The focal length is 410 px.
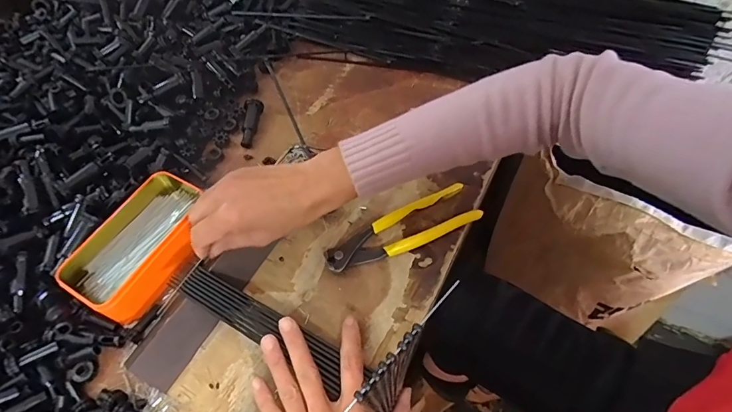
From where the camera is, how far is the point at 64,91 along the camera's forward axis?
515 millimetres

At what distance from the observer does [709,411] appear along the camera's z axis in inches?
9.41

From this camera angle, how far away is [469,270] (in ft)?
1.522

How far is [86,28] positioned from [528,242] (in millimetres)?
823

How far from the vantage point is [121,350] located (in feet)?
1.284

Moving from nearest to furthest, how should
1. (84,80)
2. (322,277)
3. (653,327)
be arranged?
(322,277) → (84,80) → (653,327)

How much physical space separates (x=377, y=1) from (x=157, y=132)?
342 mm

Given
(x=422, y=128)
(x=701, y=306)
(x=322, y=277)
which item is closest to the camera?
(x=422, y=128)

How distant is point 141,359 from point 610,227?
2.001ft

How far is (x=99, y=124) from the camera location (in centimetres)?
49.8

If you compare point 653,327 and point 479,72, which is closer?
point 479,72

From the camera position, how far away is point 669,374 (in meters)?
0.435

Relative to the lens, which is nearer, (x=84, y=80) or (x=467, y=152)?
(x=467, y=152)

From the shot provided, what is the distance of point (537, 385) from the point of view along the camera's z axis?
0.455 metres

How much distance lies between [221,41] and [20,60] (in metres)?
0.276

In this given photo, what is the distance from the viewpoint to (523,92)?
34.6cm

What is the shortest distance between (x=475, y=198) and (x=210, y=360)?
310mm

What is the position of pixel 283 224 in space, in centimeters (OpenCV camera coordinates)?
(-7.3, 1.7, 36.5)

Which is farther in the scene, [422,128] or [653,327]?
[653,327]

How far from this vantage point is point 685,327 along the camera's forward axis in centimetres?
102.5

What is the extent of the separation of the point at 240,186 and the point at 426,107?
180 mm

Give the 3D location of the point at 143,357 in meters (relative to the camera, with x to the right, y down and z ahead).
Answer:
(-0.196, 0.133, 0.364)

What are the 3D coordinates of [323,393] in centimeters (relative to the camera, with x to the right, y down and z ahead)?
(-3.5, 15.3, 33.8)
